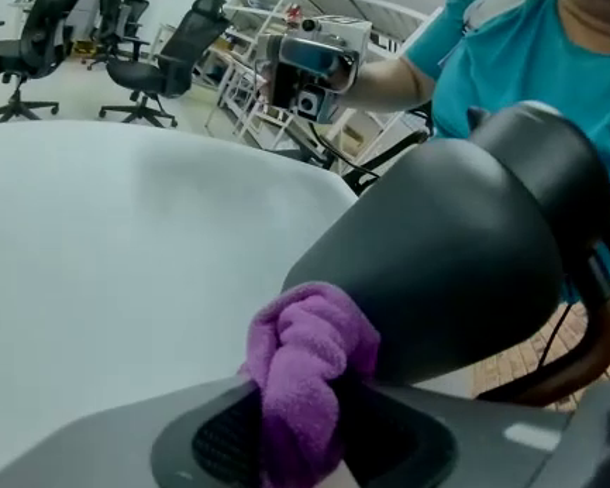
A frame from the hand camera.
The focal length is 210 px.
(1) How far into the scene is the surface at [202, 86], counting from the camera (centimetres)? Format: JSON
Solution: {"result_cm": 254.9}
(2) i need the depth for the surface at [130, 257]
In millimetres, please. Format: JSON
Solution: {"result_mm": 132}
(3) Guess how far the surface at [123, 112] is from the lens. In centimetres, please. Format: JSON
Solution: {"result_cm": 127.5}
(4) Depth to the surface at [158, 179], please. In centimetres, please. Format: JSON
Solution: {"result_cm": 19.2}
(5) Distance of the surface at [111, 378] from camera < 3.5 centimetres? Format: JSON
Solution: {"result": false}
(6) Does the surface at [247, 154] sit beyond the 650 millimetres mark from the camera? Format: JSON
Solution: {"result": false}
